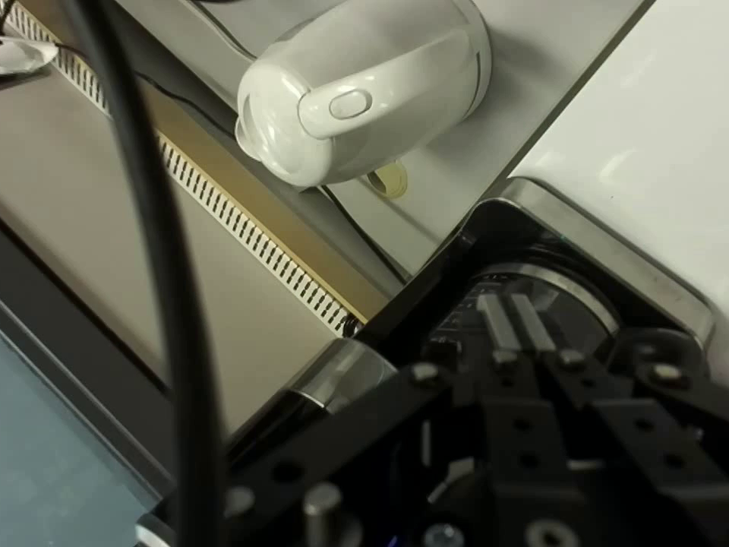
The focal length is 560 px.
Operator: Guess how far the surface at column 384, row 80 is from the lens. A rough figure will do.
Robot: I'd say 41 cm.
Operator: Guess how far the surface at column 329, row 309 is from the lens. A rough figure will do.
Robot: I'd say 70 cm.
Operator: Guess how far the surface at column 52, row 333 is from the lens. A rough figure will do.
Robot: I'd say 63 cm.
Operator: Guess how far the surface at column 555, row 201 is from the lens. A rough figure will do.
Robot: I'd say 42 cm.
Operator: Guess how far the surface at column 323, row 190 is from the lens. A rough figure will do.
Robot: I'd say 80 cm.
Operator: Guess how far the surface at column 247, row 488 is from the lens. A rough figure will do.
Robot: I'd say 9 cm.
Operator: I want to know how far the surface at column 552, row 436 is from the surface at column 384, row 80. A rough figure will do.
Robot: 36 cm or so.
